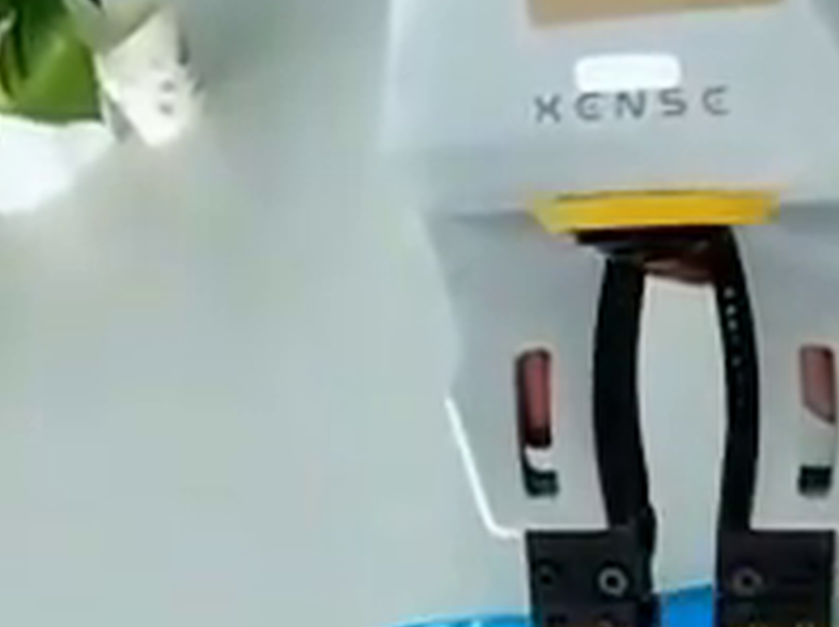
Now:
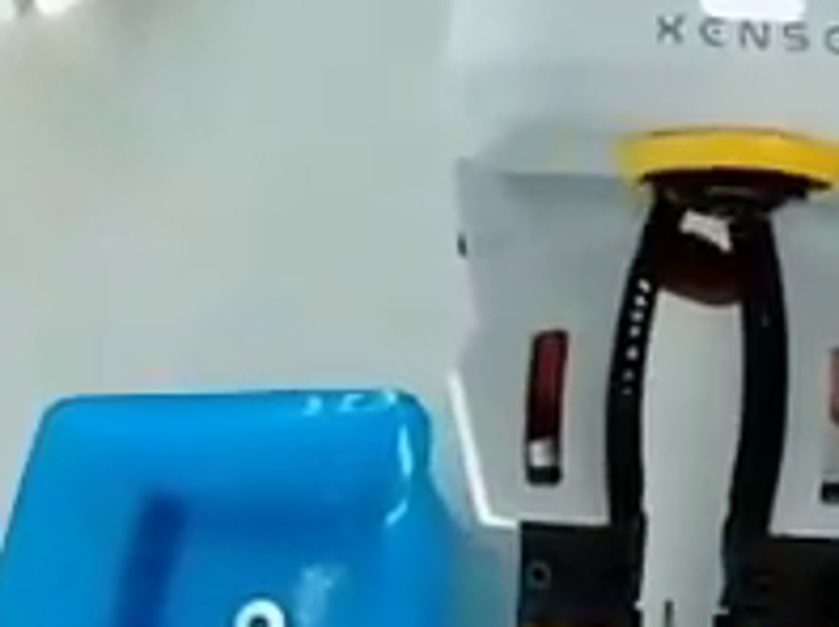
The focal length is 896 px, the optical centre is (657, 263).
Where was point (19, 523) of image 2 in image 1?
out of view
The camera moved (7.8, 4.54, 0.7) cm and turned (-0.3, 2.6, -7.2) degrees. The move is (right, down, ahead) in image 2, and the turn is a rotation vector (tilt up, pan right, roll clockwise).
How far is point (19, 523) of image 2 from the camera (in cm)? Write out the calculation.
In image 1: out of view, so can't triangulate
Depth by eye ≈ 18.8 cm
